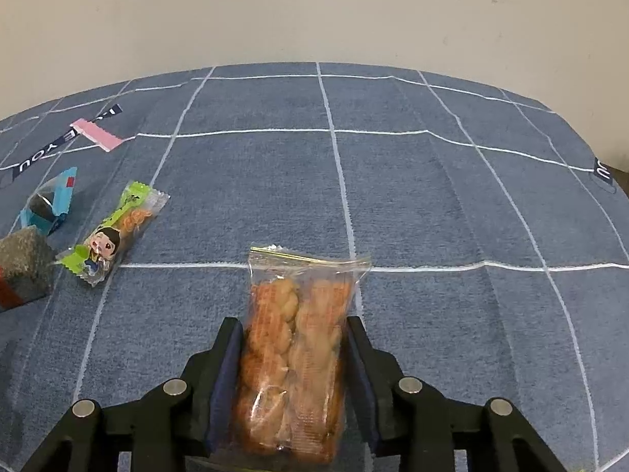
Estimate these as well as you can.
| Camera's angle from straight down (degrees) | 41° |
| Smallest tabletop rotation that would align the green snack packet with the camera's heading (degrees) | 13° |
